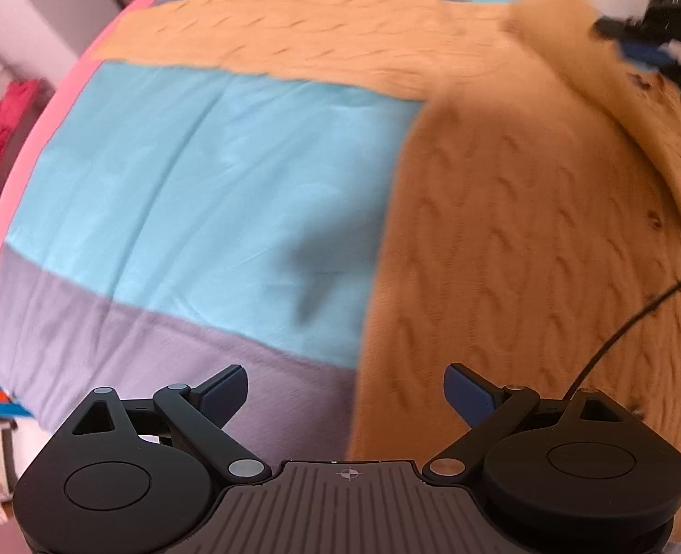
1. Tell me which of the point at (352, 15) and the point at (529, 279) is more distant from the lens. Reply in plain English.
the point at (352, 15)
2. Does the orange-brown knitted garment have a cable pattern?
Yes, it does.
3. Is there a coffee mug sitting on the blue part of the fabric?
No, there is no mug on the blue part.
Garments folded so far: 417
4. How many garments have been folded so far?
417 garments
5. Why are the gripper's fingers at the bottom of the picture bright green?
They're actually black and dark grey.
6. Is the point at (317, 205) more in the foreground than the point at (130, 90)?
yep
